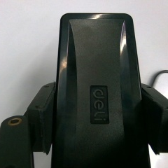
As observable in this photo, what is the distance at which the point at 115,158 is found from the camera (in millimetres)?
68

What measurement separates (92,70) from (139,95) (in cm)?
2.8

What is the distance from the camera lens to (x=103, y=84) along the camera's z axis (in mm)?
79

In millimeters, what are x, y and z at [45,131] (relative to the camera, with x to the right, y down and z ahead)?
(-17, 21, 68)

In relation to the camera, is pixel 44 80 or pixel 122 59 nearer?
pixel 122 59

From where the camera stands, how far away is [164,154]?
0.139 meters

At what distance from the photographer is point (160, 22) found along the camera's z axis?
0.715 ft

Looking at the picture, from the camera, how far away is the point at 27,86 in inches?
6.29

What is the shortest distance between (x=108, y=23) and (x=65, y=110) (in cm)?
5.8

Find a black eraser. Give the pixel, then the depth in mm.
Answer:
[97, 94], 77 mm

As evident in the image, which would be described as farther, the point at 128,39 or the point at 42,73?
the point at 42,73

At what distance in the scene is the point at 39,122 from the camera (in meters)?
0.065

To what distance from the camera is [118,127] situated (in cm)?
7.3

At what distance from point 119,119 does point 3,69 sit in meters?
0.144

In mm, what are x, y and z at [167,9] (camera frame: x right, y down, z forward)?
(127, -114, 231)

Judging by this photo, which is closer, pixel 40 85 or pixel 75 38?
pixel 75 38

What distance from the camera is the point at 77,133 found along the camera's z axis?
71mm

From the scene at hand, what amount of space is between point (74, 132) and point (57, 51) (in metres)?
0.129
